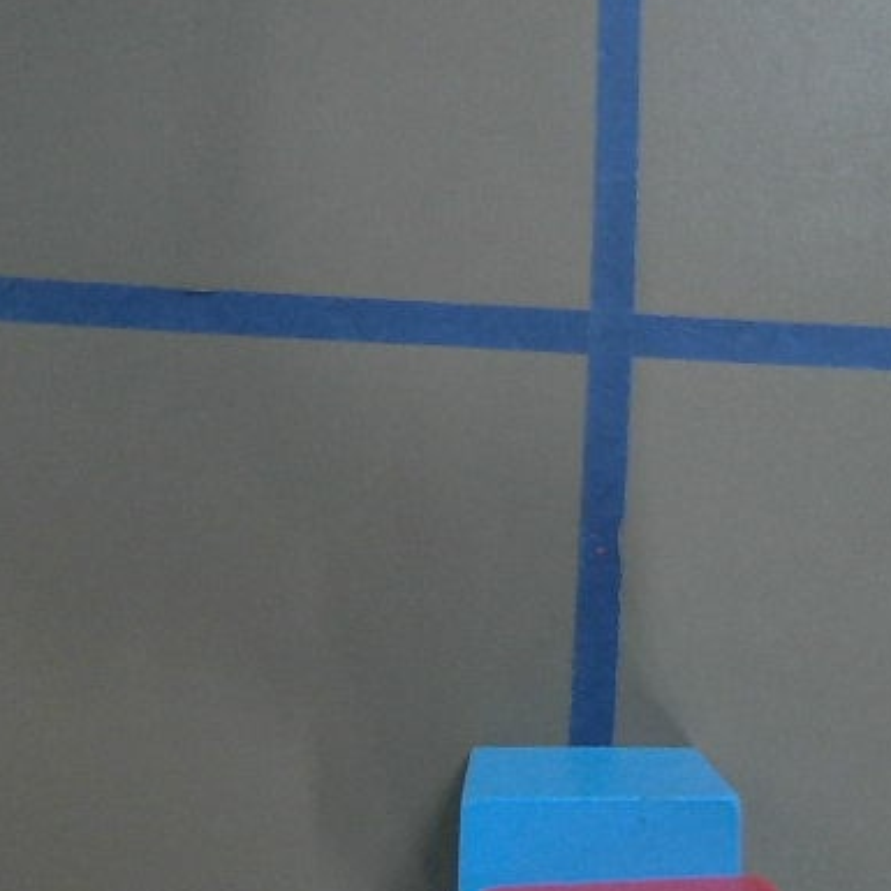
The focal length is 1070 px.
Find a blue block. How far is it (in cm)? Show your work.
Position in the image: (549, 815)
Edge pixels: (459, 873), (739, 873)
Apparent size = 739 - 459 = 280 px
Physical size ≈ 4.7 cm
Depth = focal length × physical size / apparent size = 1070 × 4.7 / 280 = 18.0 cm
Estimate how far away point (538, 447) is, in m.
0.240
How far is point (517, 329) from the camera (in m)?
0.242
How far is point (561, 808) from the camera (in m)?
0.182
